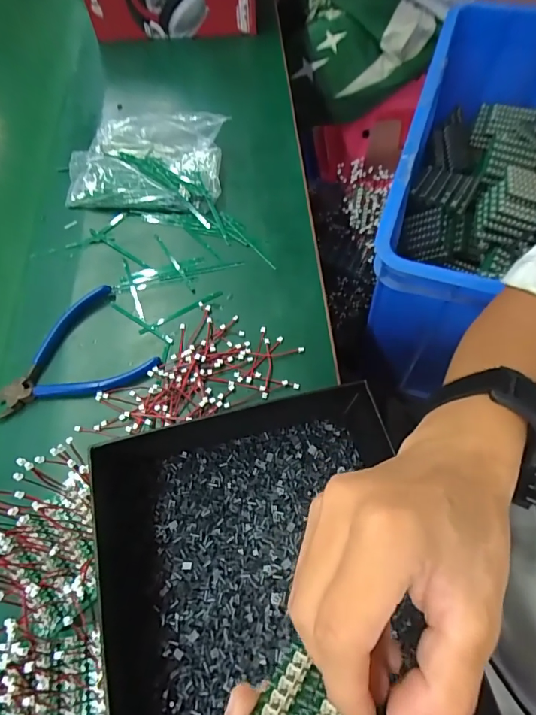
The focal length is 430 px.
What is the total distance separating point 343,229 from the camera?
2.419ft

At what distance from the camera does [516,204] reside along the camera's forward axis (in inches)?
25.01

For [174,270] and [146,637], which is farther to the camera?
[174,270]

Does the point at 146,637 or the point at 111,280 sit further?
the point at 111,280

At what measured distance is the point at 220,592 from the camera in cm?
26.9

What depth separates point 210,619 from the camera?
26.3 centimetres

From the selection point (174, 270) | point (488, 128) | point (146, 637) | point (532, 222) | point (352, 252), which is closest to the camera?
point (146, 637)

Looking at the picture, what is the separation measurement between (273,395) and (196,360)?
75 mm

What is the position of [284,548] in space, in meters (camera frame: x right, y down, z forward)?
(0.010, 0.122, 0.280)

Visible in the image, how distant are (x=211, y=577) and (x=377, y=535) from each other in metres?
0.161

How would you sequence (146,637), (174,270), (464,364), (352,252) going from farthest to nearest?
(352,252) → (174,270) → (464,364) → (146,637)

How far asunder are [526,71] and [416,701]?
0.952 metres

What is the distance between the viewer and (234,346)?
395mm

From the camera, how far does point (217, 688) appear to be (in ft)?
0.817

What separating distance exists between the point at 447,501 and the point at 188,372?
0.256 meters

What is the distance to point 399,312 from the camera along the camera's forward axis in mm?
564

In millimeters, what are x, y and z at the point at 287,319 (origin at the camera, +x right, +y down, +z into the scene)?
(18, -36, 409)

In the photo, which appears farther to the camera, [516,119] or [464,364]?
[516,119]

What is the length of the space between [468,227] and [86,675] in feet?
2.754

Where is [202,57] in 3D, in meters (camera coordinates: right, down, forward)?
(-0.100, -0.457, 0.646)

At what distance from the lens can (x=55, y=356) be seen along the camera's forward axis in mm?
397

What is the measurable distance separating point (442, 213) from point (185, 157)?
46.7 centimetres

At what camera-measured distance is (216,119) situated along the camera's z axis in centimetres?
48.1
